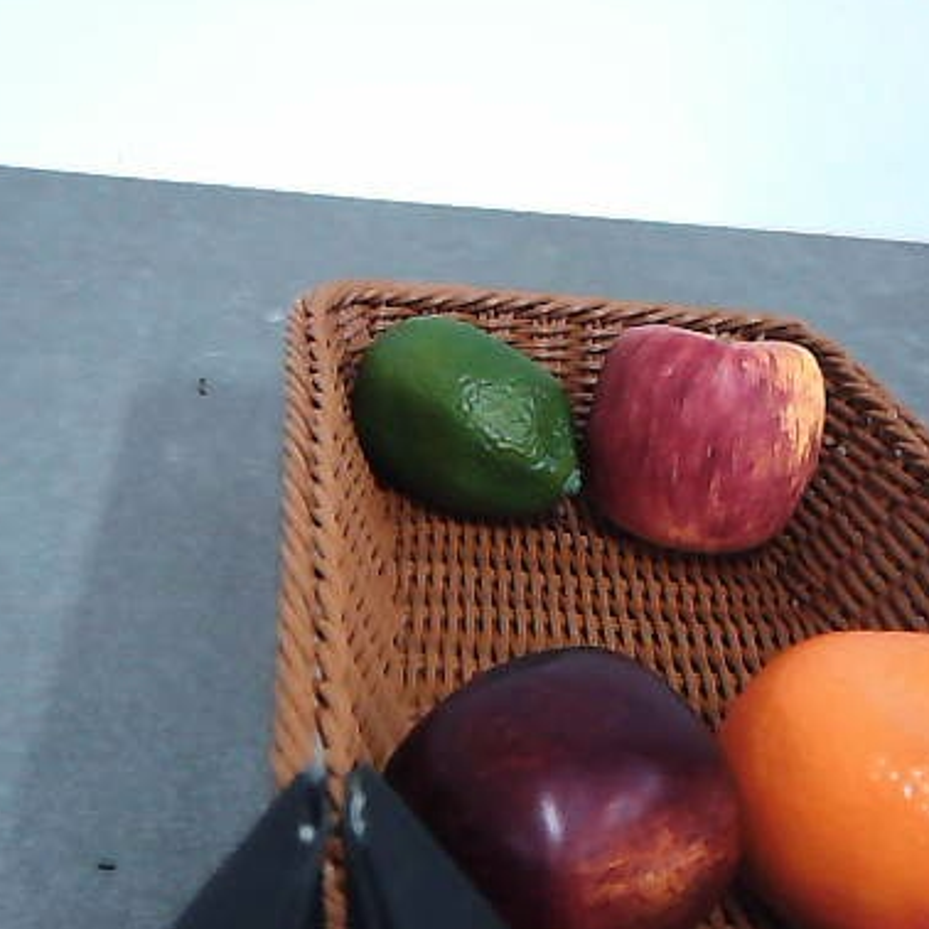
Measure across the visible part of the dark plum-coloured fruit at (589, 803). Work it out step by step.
True size ≈ 5.9 cm
Endpoints: (482, 674), (691, 925)
Size in pixels = √((691 − 482)² + (925 − 674)²) = 327 px
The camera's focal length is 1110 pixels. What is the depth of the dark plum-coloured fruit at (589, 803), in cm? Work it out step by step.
Distance from the camera = focal length × true size ÷ size in pixels = 1110 × 5.9 ÷ 327 = 20.0 cm
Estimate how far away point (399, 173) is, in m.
0.699
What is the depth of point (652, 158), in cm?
70.0
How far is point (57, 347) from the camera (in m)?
0.483
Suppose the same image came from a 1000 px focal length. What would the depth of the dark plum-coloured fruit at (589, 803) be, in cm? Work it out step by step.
Distance from the camera = focal length × true size ÷ size in pixels = 1000 × 5.9 ÷ 327 = 18.0 cm
